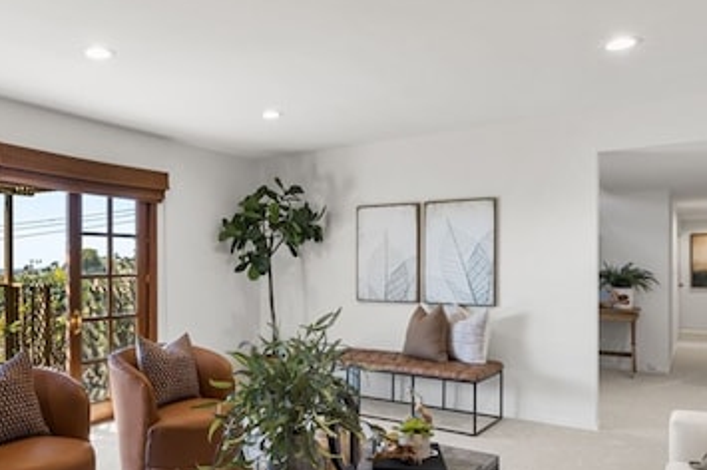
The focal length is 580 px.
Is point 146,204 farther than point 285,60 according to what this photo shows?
Yes

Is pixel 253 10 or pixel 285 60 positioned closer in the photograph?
pixel 253 10

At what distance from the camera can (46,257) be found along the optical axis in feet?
14.4

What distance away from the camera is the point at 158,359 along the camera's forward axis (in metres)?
3.40

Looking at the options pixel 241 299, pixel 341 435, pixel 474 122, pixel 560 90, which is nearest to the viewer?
pixel 341 435

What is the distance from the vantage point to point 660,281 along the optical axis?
7.57 m

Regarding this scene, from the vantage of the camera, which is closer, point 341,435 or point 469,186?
point 341,435

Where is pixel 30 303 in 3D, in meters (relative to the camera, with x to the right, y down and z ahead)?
(-2.83, 0.60, 4.62)

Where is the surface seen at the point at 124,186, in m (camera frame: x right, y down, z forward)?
(-1.96, -0.42, 4.67)

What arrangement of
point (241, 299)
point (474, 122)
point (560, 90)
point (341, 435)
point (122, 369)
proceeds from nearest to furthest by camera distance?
point (341, 435)
point (122, 369)
point (560, 90)
point (474, 122)
point (241, 299)

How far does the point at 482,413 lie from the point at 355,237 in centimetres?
198

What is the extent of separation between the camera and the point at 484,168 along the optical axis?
5.32 meters

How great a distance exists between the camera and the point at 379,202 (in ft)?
18.9

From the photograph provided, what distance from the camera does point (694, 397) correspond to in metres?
6.21

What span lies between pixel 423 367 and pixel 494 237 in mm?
1308

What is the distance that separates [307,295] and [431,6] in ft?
12.4

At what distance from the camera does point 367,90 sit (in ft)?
13.5

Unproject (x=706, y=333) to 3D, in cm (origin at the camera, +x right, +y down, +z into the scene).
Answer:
(632, 187, 1195)

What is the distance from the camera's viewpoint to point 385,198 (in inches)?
226

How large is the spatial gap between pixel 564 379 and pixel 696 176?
113 inches

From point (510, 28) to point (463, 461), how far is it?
215cm

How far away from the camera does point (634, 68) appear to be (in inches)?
156

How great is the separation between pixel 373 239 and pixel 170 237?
1961 mm
